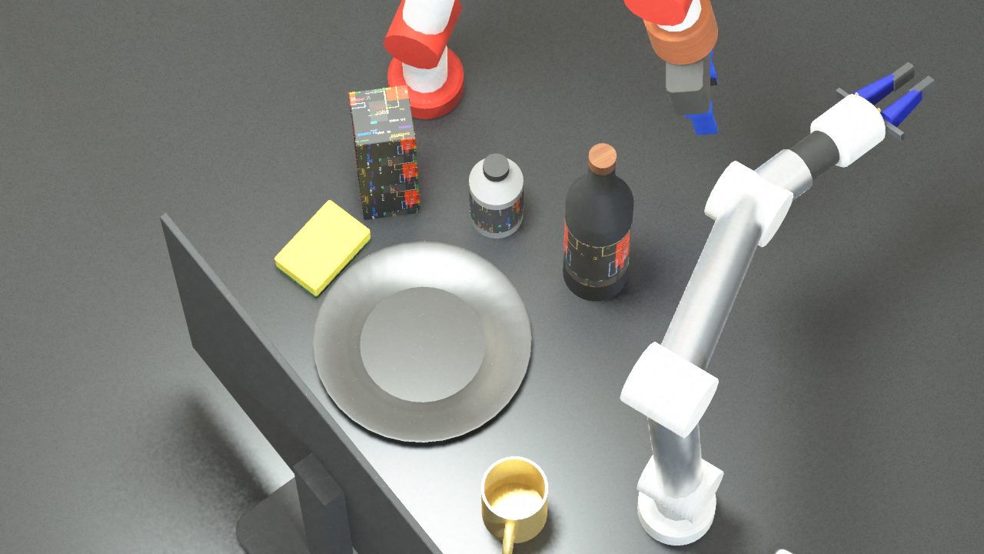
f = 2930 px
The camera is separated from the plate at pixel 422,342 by three hundred thirty-eight centimetres.
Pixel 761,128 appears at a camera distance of three hundred fifty centimetres.
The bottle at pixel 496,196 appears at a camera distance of three hundred thirty-six centimetres.
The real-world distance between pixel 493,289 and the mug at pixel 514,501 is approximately twenty-six centimetres.
